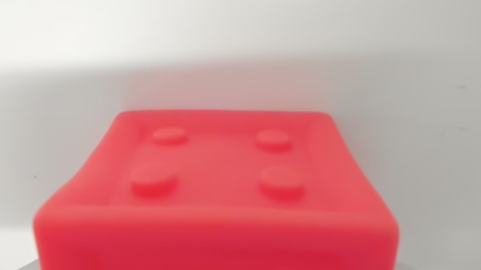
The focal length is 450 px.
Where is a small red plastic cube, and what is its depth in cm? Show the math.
Position in the image: (201, 218)
Endpoints: (36, 218), (393, 218)
Size in the image = 393 − 36 = 357 px
True size ≈ 5.8 cm
Depth = focal length × true size ÷ size in the image = 450 × 5.8 ÷ 357 = 7.3 cm
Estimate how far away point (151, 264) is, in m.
0.074
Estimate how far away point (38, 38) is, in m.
0.111
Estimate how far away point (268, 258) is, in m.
0.073
